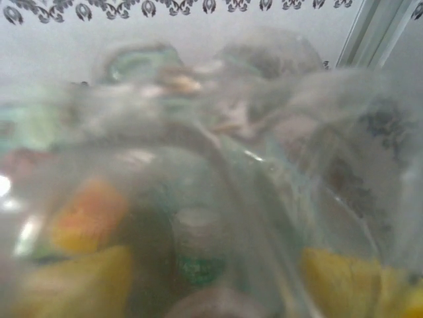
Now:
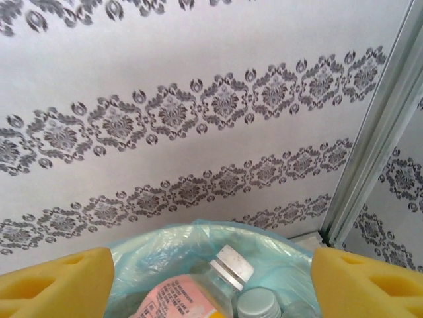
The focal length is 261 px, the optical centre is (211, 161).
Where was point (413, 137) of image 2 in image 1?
[400, 59]
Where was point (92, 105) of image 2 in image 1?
out of view
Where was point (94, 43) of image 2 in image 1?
out of view
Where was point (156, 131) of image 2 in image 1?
[89, 0]
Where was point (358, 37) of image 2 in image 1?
out of view
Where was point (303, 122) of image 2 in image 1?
[276, 26]
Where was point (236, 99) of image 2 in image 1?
out of view
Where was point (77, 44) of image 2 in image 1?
out of view
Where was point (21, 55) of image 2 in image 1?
out of view
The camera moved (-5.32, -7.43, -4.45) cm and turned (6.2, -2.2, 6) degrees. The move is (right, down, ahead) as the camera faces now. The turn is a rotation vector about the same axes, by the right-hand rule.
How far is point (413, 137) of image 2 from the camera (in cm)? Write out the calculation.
In image 1: (400, 59)
Lens distortion: small
With the camera's turn undone = (400, 59) rotated by (-6.2, 2.2, -6) degrees = (397, 69)
Shift in y = 69 - 137 = -68 px
Pixels from centre = 69 - 161 = -92 px
Depth = (focal length * move down - pixels from centre * move ahead) / shift = (261 * (-7.43) - (-92) * (-4.45)) / (-68) = (-1939.23 - 409.4) / (-68) = -2348.63 / (-68) = 34.5 cm
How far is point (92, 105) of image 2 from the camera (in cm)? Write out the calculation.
In image 1: out of view, so can't triangulate
Estimated depth: about 25.7 cm
